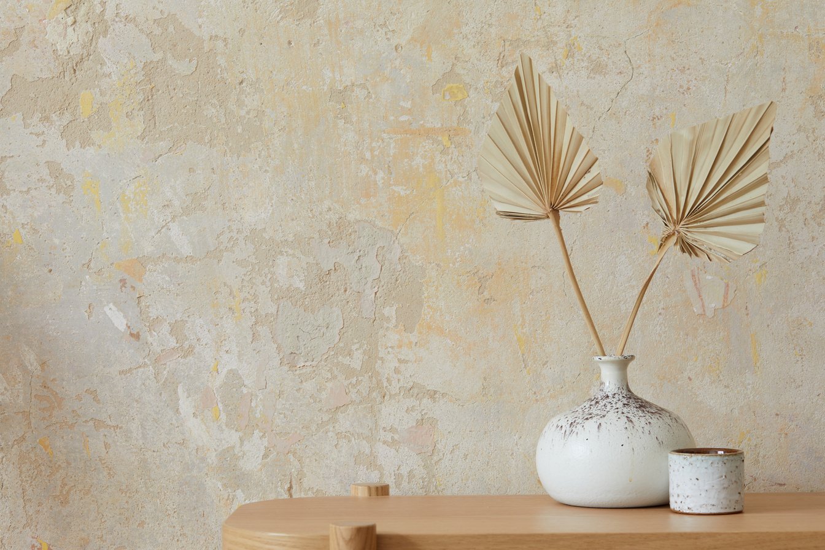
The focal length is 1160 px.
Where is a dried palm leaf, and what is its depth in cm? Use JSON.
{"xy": [538, 162], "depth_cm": 130.7}
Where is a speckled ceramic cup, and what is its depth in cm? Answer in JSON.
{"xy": [706, 480], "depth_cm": 117.9}
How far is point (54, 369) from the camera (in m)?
1.475
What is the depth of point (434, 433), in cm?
146.4
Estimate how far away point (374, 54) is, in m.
1.507
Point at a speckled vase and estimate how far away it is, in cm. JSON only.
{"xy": [609, 446], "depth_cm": 122.2}
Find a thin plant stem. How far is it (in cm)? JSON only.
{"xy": [575, 283], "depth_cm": 133.4}
